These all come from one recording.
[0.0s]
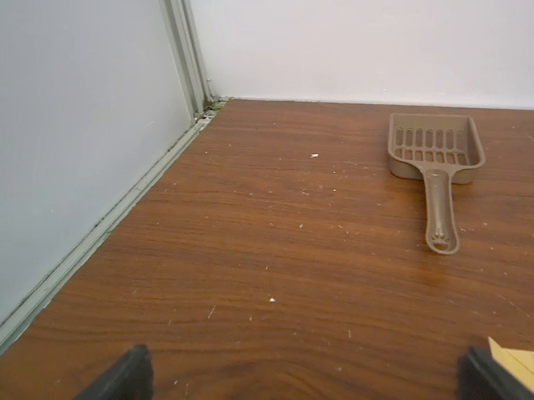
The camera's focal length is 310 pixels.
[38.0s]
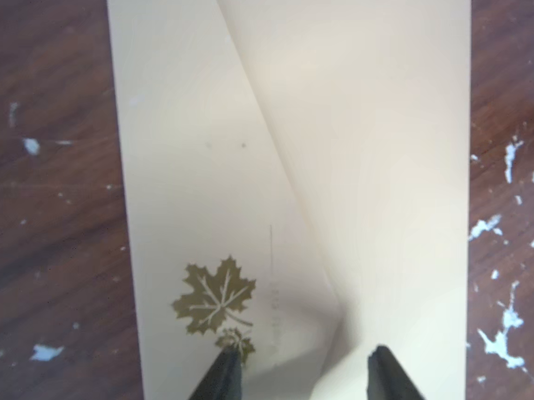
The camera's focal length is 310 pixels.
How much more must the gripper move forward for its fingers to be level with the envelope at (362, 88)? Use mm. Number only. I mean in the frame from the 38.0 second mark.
35
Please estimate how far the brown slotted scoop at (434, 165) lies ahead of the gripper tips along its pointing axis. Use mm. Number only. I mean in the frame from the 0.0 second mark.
202
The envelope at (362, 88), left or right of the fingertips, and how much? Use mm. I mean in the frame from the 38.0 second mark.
right 19
